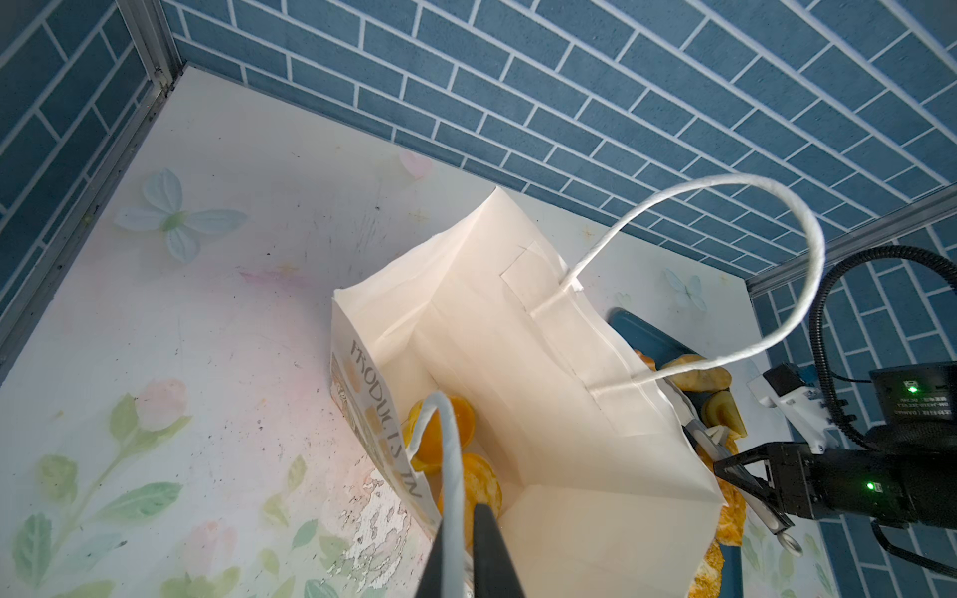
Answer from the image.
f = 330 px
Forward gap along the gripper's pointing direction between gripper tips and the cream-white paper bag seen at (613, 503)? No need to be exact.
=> 4 in
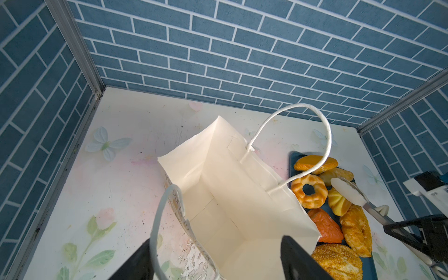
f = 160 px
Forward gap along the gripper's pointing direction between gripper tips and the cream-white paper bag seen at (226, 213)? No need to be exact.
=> 10 in
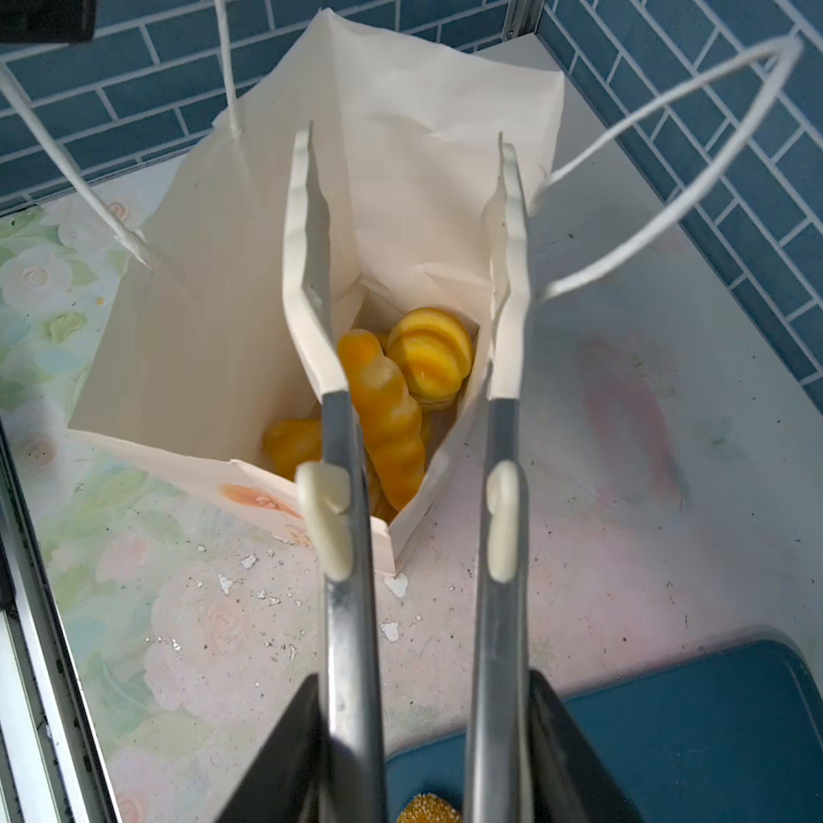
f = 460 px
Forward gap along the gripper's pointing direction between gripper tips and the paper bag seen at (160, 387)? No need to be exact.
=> 5 in
